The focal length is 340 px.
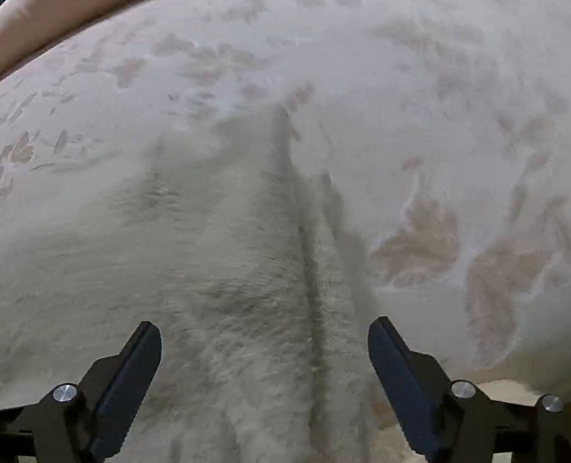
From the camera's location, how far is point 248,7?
455 mm

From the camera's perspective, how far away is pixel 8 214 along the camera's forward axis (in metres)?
0.308

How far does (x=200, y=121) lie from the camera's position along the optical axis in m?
0.311

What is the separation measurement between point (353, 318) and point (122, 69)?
0.466 metres

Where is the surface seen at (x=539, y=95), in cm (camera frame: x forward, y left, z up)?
(26.2, -27.0, 14.1)

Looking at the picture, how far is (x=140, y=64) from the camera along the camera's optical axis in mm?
416

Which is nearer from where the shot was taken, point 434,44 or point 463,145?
point 463,145

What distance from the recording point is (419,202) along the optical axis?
220 mm

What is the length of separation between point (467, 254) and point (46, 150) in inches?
18.56

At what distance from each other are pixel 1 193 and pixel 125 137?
0.215m

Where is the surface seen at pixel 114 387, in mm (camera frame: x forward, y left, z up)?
(74, 44, -41)

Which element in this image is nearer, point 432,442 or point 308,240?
point 432,442

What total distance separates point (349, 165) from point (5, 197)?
41.3 centimetres

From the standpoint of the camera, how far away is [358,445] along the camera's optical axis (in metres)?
0.147

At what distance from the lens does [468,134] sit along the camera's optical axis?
0.245 meters

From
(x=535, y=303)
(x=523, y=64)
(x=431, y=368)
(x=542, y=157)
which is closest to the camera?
(x=431, y=368)

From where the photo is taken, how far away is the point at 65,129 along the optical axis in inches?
14.58
